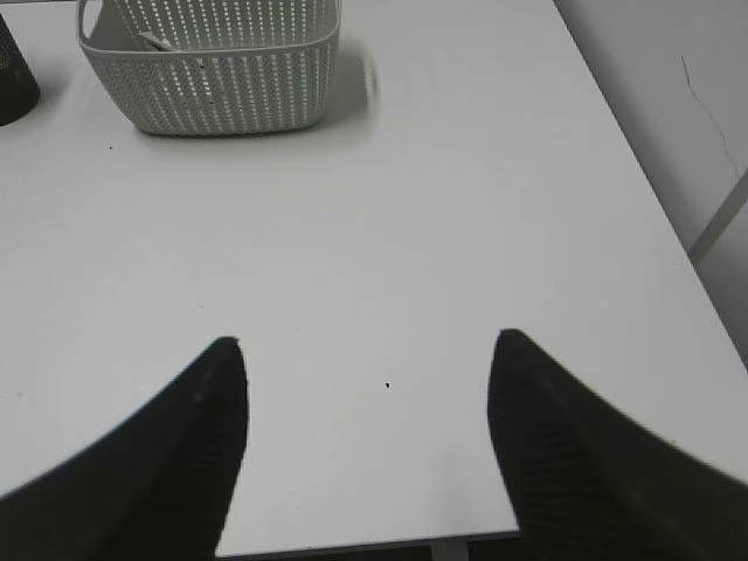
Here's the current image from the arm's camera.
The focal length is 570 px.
Q1. How do I reposition the tool tip sideways and up or down so it's aimed at the perforated basket @ (210, 70)?
A1. 11.4 cm to the left and 2.2 cm up.

Q2. What's the camera's distance to the perforated basket @ (210, 70)?
A2. 43.8 cm or so.

